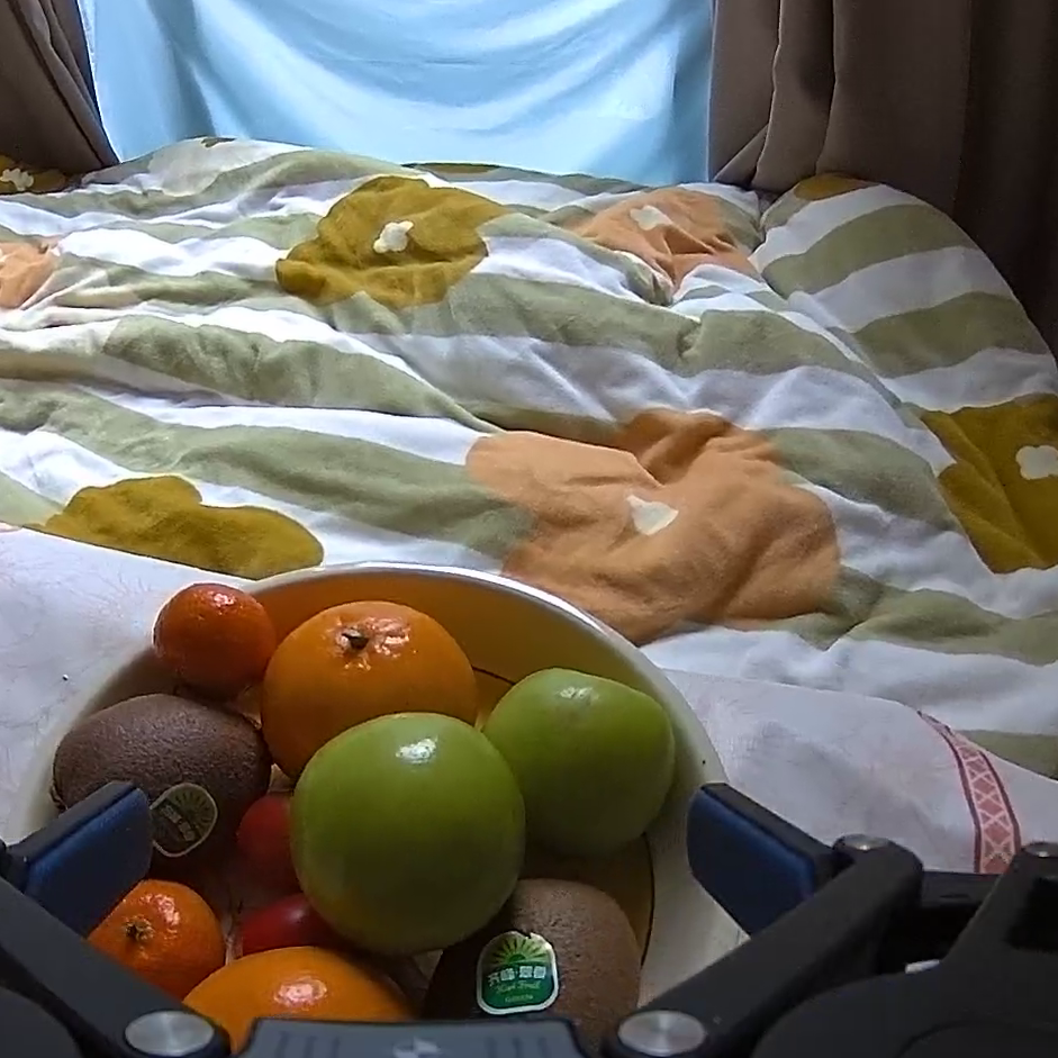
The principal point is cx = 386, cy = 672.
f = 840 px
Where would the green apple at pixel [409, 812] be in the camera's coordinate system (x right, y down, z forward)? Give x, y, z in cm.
(0.0, 4.7, 17.6)

